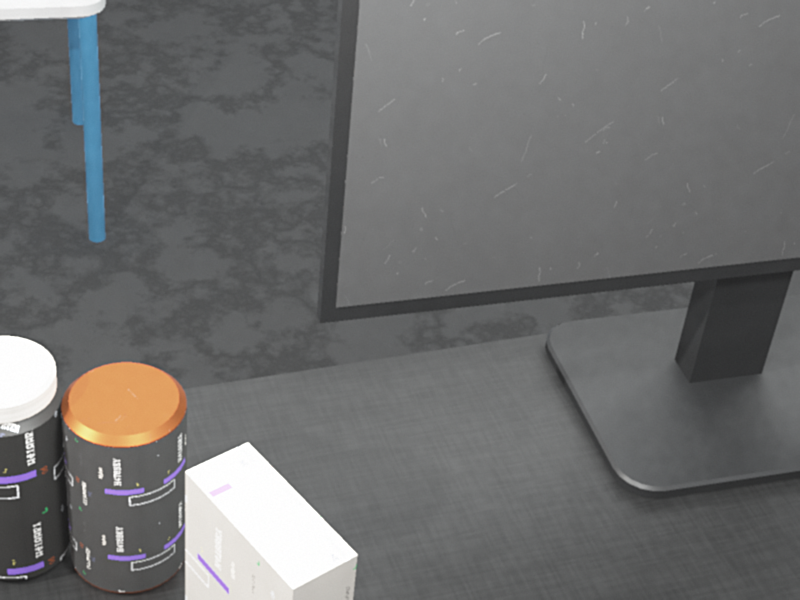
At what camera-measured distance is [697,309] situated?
101.3 centimetres

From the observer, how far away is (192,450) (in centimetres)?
95.8

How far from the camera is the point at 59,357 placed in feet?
7.80

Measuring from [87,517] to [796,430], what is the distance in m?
0.47

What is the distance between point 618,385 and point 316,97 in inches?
83.06

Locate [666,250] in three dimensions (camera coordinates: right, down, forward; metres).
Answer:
(0.164, -0.030, 0.938)

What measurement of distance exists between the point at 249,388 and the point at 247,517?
323 mm

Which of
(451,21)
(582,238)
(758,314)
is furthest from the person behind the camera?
(758,314)

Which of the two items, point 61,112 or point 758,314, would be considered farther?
point 61,112

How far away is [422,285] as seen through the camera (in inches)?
35.48

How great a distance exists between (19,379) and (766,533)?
0.46 meters

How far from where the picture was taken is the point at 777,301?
3.312 ft

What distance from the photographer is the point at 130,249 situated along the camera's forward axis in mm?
2613

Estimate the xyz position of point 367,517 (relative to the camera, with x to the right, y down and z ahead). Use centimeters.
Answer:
(-2.0, 13.2, 92.6)

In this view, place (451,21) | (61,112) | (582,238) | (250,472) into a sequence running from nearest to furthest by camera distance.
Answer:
(250,472)
(451,21)
(582,238)
(61,112)

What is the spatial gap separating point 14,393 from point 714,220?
0.43 m

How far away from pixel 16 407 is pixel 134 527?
0.318 feet

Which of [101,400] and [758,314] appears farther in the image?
[758,314]

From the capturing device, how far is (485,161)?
33.73 inches

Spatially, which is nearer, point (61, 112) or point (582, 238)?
point (582, 238)

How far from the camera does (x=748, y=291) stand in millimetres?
996

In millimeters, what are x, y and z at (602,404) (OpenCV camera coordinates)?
(134, 69, 1011)

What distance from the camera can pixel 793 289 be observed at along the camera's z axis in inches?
105.86
